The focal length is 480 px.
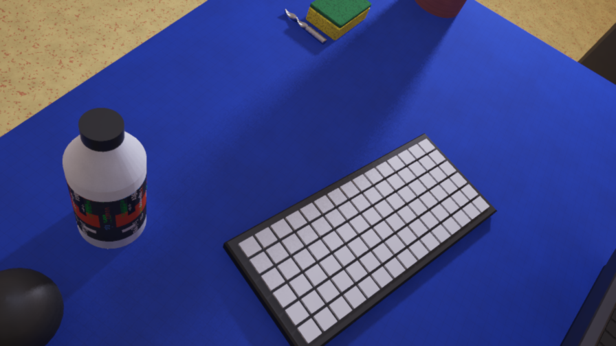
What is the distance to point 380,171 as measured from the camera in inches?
21.82

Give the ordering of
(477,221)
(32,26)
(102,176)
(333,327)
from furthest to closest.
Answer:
1. (32,26)
2. (477,221)
3. (333,327)
4. (102,176)

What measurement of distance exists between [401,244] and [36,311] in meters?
0.334

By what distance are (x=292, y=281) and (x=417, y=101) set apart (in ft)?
1.100

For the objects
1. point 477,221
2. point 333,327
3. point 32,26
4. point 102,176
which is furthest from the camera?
point 32,26

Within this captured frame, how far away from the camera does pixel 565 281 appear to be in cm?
56.1

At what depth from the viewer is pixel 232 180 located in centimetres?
51.4

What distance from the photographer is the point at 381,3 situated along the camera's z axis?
77.3cm

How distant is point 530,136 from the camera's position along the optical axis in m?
0.688

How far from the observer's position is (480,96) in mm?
709

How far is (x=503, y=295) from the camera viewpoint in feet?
1.728

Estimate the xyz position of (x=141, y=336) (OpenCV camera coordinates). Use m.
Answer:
(-0.140, 0.137, 0.406)

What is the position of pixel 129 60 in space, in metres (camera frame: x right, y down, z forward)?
(-0.210, -0.133, 0.568)

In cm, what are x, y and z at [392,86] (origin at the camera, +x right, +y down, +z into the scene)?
(11.7, -11.9, 66.8)

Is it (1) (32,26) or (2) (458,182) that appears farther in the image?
(1) (32,26)

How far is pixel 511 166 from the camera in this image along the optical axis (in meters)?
0.644

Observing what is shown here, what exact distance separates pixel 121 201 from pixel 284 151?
217mm

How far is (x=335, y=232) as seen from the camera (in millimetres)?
493

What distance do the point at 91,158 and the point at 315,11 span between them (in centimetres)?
42.8

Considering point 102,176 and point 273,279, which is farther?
point 273,279

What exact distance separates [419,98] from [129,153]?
42.9 centimetres

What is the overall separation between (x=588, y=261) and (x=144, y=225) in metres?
0.515
